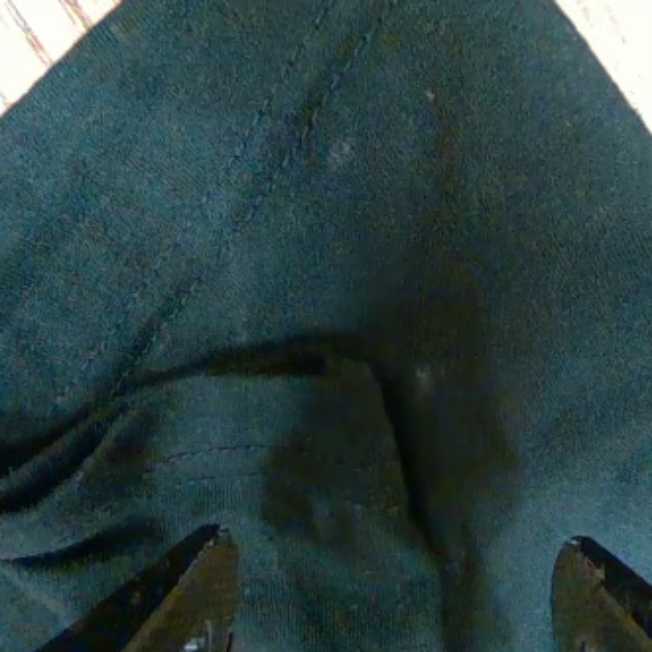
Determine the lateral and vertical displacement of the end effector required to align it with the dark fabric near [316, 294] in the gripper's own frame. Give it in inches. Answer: left: 0.5; up: 1.2
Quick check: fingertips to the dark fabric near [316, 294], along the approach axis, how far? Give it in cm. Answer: 3.3
